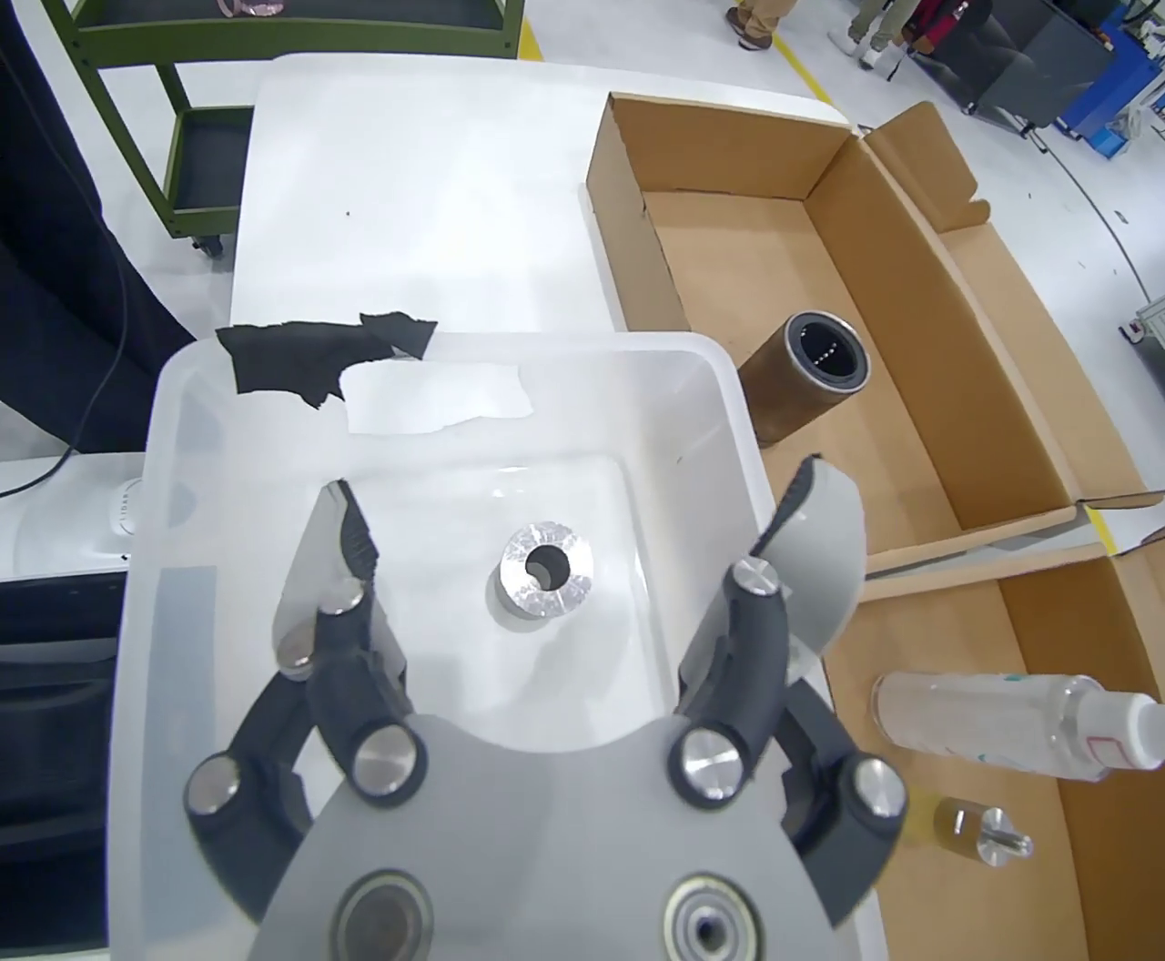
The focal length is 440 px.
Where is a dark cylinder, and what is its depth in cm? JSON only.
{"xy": [804, 372], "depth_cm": 20.6}
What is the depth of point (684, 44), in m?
1.873
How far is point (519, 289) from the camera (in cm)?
28.8
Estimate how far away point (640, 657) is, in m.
0.216
